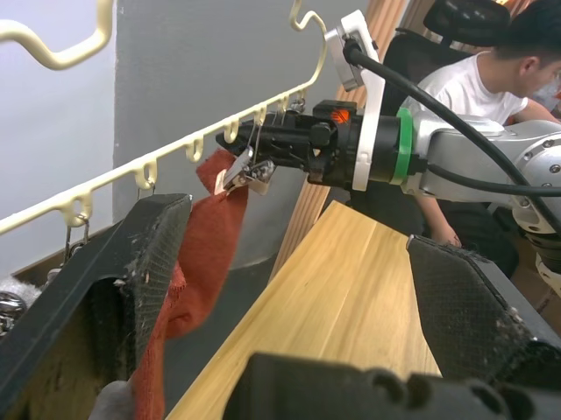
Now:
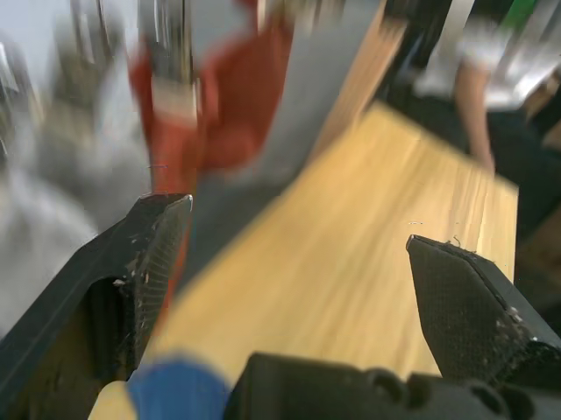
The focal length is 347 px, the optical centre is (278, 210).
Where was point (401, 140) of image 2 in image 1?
[378, 235]
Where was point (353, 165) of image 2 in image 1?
[337, 264]
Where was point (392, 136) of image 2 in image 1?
[369, 233]
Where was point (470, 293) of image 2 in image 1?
on the gripper
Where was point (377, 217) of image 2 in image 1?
[364, 315]
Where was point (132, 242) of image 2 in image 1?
on the gripper
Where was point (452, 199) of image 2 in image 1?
hidden
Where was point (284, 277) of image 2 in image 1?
hidden
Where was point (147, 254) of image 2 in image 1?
on the gripper
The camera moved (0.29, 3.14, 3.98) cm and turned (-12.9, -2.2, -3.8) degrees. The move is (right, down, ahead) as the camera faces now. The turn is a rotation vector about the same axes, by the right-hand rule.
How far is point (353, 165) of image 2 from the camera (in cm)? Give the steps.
Match in image 1: (337, 264)
Lens distortion: small
Corrected for the turn = (337, 264) rotated by (12.9, 2.2, 3.8) degrees = (349, 190)
Parallax in y = 190 - 165 = 25 px
Pixels from centre = 190 - 210 = -20 px
Depth = (focal length * move down - pixels from centre * move ahead) / parallax = (347 * 3.14 - (-20) * 3.98) / 25 = (1089.58 - (-79.6)) / 25 = 1169.18 / 25 = 46.8 cm
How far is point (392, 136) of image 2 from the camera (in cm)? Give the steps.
Match in image 1: (369, 233)
Lens distortion: small
Corrected for the turn = (369, 233) rotated by (12.9, 2.2, 3.8) degrees = (385, 161)
Parallax in y = 161 - 136 = 25 px
Pixels from centre = 161 - 210 = -49 px
Depth = (focal length * move down - pixels from centre * move ahead) / parallax = (347 * 3.14 - (-49) * 3.98) / 25 = (1089.58 - (-195.02)) / 25 = 1284.6 / 25 = 51.4 cm
